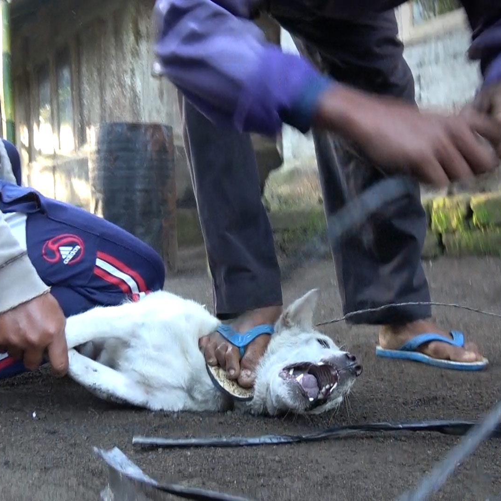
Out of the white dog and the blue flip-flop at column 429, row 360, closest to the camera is the white dog.
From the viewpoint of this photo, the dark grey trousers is 2.38 m away.
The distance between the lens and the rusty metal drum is 4.38 m.
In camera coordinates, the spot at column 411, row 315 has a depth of 2.42 m.
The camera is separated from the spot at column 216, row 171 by 2.20 m.
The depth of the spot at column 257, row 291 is 2.20 m.
